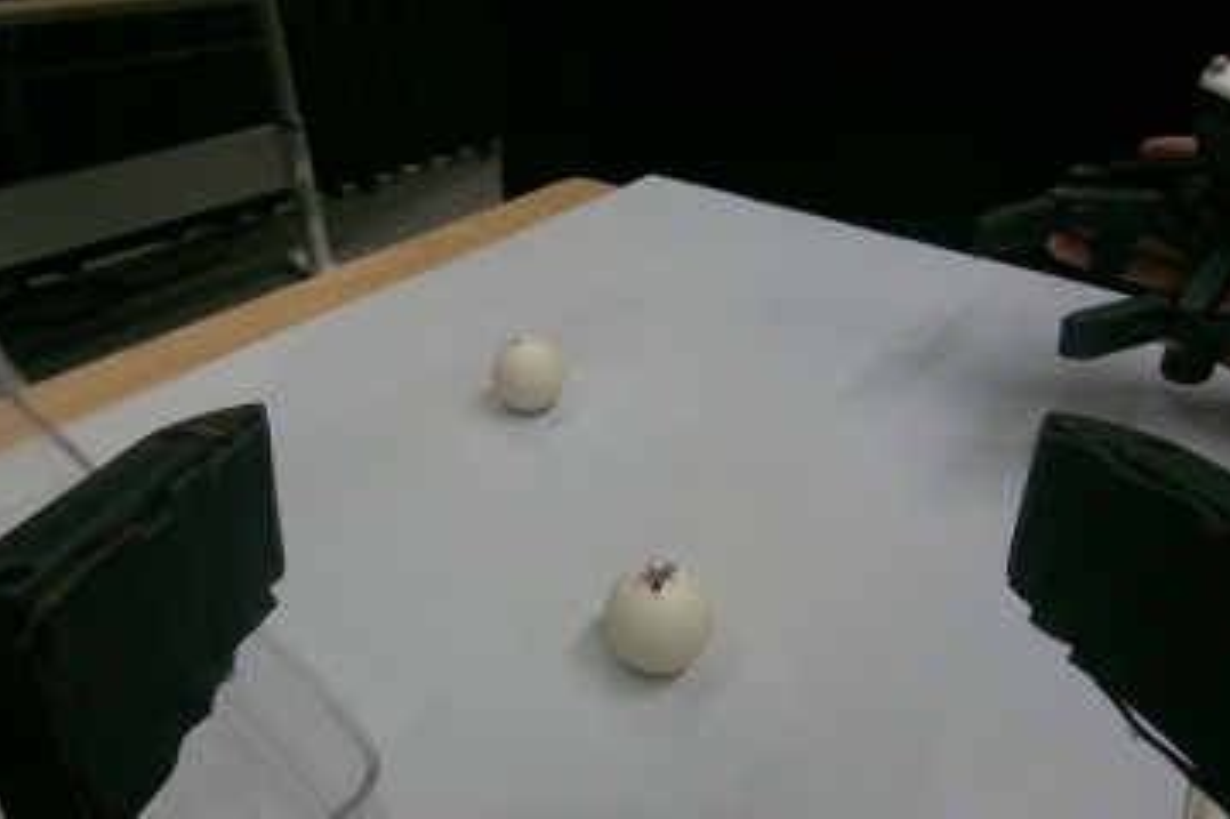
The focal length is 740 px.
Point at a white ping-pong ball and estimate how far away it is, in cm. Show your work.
Position in the image: (659, 604)
Endpoints: (657, 563), (657, 673)
Size in the image = 673 - 563 = 110 px
Physical size ≈ 3.9 cm
Distance = focal length * physical size / size in the image = 740 * 3.9 / 110 = 26.2 cm
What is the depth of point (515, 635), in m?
0.293
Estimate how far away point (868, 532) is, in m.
0.339
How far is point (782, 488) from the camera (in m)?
0.363
